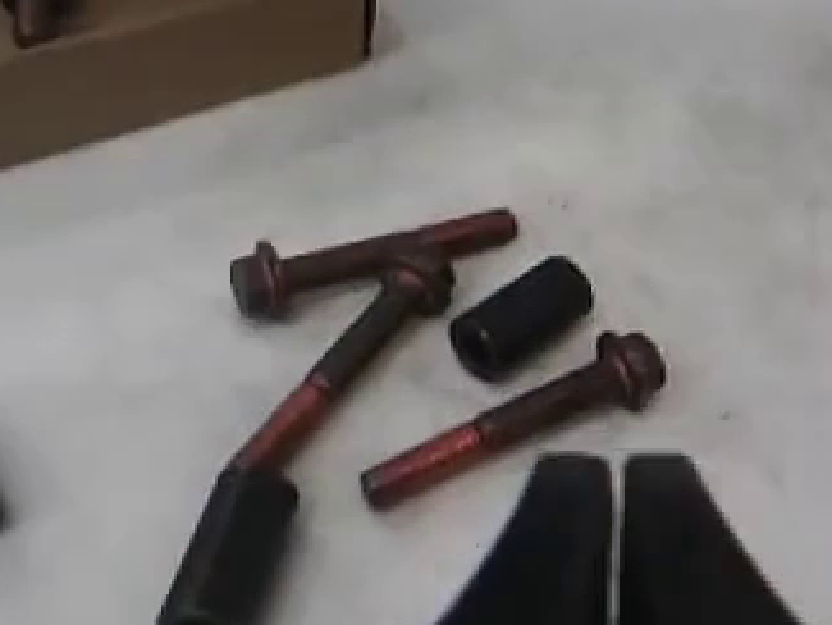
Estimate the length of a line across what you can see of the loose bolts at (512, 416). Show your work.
Actual span ≈ 7.3 cm
Edges: (361, 476), (659, 358)
Apparent span = √((659 − 361)² + (476 − 358)²) = 321 px
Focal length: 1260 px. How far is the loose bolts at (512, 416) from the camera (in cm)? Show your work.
Depth = focal length × actual span ÷ apparent span = 1260 × 7.3 ÷ 321 = 28.7 cm
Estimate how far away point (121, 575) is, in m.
0.254
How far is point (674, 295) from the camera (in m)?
0.330
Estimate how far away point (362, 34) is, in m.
0.374
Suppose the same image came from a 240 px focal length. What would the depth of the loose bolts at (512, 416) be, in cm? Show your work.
Depth = focal length × actual span ÷ apparent span = 240 × 7.3 ÷ 321 = 5.5 cm
